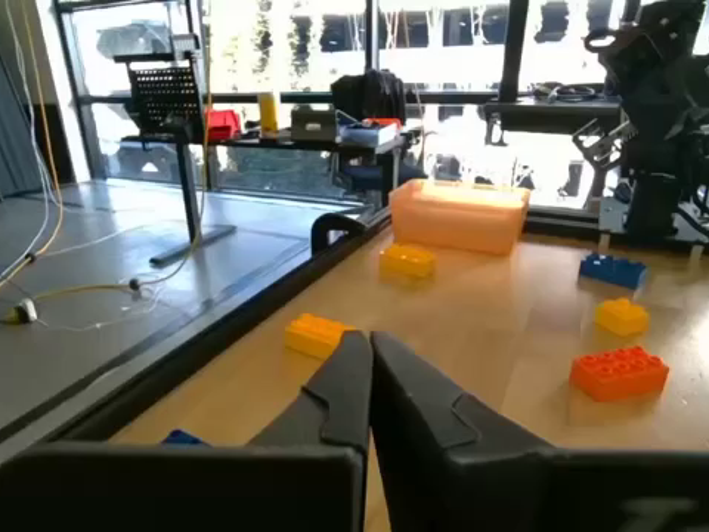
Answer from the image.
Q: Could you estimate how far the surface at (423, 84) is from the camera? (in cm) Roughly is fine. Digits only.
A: 291
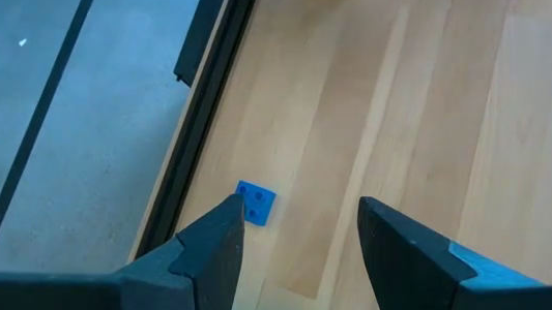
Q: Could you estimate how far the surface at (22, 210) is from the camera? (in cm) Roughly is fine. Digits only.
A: 140
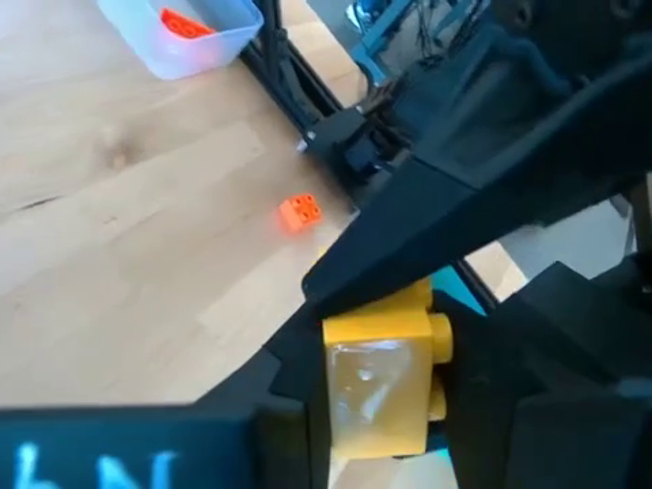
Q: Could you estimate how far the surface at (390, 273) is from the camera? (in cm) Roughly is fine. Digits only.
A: 8
